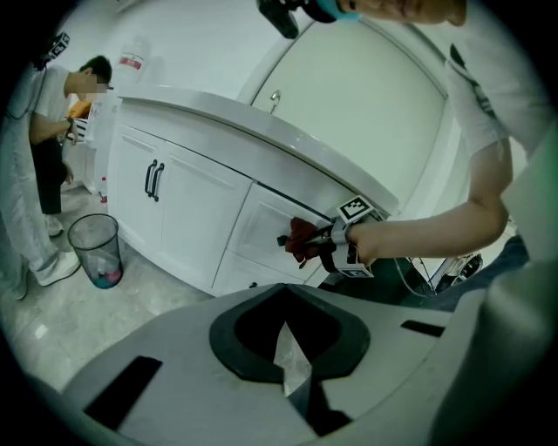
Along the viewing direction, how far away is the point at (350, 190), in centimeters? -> Looks like 31.4cm.
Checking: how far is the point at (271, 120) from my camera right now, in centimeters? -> I'd estimate 23.3cm.
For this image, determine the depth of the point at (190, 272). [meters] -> The depth is 0.427m.
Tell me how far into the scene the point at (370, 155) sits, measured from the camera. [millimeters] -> Somewhere near 825mm.
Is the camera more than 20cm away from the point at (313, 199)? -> yes
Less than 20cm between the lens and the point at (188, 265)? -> no
